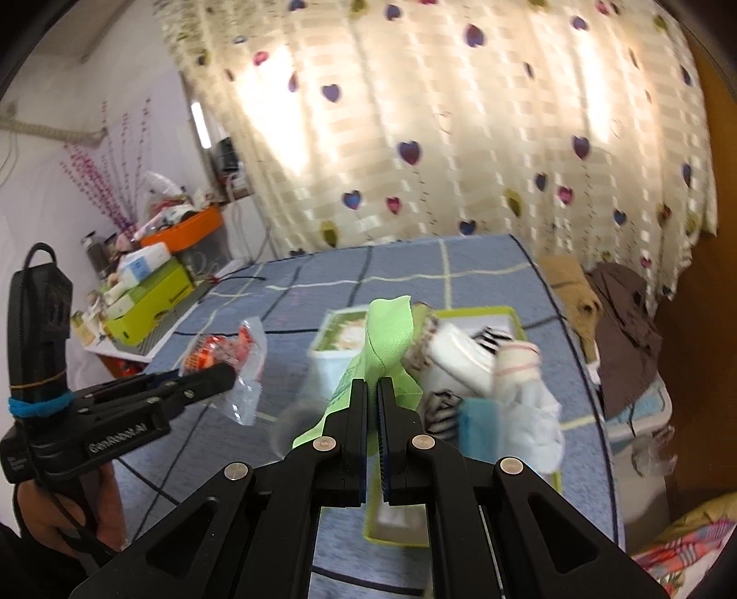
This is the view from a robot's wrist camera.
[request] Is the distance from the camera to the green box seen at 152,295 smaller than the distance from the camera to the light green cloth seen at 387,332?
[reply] No
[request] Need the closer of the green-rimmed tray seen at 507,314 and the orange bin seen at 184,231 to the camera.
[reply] The green-rimmed tray
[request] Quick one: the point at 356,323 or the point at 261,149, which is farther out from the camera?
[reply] The point at 261,149
